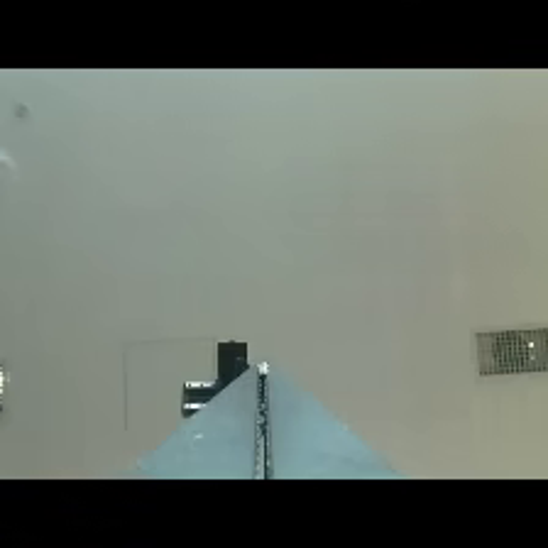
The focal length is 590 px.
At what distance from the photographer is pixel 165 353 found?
437 millimetres

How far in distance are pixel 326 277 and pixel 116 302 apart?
158 mm

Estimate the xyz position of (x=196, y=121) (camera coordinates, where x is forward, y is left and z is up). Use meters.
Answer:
(0.452, 0.045, 0.125)

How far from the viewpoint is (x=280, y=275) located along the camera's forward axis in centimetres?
44.1

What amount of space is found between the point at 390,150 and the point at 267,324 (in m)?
0.16

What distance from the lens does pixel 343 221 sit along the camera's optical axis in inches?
17.50

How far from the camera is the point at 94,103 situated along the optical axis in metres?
0.45

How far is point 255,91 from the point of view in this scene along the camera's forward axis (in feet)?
1.50

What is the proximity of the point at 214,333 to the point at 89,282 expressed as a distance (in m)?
0.10

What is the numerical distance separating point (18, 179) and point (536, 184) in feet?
1.29

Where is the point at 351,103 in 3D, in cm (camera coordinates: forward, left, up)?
(45.5, -7.4, 13.9)

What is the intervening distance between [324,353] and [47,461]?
0.714ft

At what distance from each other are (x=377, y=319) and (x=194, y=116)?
0.683 feet

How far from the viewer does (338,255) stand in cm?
44.1

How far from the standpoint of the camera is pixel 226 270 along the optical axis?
1.449 ft

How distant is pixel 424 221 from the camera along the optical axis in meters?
0.44

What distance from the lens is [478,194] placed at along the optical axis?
0.45 m

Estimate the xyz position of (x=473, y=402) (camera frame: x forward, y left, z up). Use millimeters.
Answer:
(438, -162, -89)
